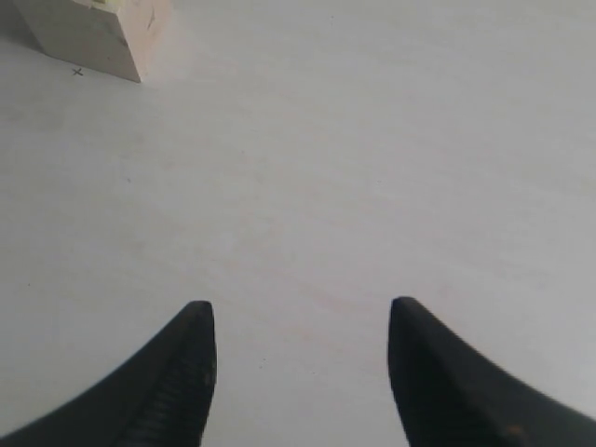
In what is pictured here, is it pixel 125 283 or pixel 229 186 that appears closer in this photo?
pixel 125 283

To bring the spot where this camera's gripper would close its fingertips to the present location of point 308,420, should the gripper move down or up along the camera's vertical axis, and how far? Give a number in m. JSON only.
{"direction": "down", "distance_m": 0.112}

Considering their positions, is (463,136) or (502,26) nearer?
(463,136)

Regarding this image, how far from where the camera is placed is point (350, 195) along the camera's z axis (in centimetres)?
36.9

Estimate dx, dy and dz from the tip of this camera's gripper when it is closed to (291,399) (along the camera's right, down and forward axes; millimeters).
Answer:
(-5, 99, 196)

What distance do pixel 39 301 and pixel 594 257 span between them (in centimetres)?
42.3

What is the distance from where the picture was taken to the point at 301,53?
16.07 inches

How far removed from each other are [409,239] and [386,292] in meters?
0.047

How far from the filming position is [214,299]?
0.331m

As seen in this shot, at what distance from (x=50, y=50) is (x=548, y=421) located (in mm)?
409

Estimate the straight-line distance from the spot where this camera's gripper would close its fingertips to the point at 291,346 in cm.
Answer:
21.7

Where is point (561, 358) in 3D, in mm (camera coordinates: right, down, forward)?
(198, 115, 346)

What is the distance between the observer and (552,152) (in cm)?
40.4

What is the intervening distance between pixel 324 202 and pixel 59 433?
30.7 centimetres

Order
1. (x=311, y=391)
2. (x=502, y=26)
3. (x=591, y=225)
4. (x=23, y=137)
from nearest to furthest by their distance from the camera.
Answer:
(x=311, y=391), (x=23, y=137), (x=591, y=225), (x=502, y=26)

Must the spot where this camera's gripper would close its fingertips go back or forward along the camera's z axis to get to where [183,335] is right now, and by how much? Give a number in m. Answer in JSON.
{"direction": "back", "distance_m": 0.024}

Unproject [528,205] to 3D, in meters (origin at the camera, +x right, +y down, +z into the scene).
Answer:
(0.193, 0.000, 0.385)

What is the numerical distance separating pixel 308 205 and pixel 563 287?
211 millimetres

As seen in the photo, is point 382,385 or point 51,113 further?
point 51,113

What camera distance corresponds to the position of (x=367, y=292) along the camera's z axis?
0.345 m

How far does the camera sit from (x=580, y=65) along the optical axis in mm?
440

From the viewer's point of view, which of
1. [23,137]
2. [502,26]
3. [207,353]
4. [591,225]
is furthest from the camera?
[502,26]

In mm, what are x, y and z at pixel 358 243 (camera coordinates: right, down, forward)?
(48, 30, 357)

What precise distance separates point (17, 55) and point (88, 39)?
0.083 metres

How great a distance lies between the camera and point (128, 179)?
0.352 meters

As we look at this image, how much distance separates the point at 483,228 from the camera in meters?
0.373

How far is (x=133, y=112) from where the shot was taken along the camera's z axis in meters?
0.371
